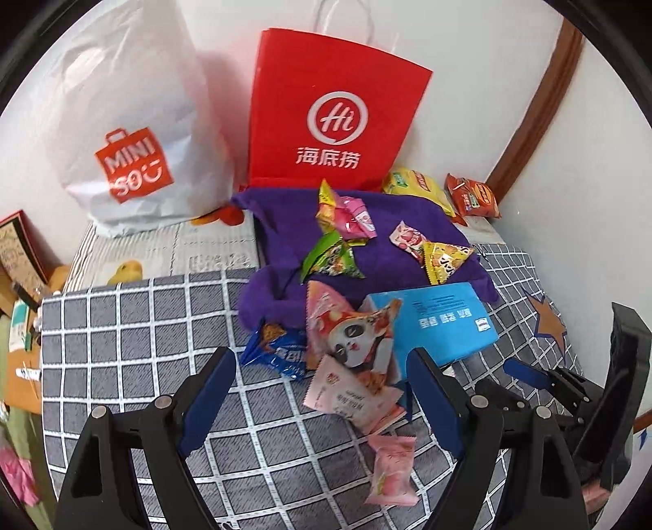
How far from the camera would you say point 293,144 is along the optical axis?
0.307 metres

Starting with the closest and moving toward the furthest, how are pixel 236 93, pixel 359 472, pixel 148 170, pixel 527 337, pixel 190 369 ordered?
pixel 359 472 < pixel 190 369 < pixel 148 170 < pixel 236 93 < pixel 527 337

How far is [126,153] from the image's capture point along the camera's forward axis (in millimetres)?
191

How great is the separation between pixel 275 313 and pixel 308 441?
0.122m

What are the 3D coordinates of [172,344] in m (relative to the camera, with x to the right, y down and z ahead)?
(-0.146, 0.059, 0.208)

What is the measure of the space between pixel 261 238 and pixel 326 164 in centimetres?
15.1

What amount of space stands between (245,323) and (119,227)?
0.811ft

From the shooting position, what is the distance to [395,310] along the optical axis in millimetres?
190

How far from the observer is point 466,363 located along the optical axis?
271 millimetres

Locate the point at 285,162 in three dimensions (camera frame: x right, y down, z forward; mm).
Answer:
(-53, -176, 328)

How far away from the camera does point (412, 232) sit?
0.370m

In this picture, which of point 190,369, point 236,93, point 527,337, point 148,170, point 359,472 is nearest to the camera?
point 359,472

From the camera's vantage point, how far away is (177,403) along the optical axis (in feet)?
0.217

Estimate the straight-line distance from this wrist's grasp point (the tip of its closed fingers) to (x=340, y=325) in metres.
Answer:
0.062

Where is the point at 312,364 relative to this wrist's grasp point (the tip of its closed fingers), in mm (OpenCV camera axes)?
(-9, 38, 89)

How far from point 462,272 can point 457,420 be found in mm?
350

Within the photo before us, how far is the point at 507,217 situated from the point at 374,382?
2.386 feet

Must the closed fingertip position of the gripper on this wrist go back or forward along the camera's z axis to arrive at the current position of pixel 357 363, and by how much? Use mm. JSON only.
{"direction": "forward", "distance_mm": 58}

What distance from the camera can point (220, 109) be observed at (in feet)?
0.979

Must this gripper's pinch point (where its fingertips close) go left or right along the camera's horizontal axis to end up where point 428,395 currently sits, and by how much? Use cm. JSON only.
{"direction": "right", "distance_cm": 4.1}

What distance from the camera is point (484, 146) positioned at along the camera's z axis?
49.2 cm

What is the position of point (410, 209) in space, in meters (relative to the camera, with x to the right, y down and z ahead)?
(0.161, -0.137, 0.425)

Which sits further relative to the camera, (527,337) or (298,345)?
(527,337)

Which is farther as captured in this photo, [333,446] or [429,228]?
[429,228]

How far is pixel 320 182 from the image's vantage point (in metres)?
0.369

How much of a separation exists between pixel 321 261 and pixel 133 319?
21.6 centimetres

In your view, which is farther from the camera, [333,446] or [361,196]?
[361,196]
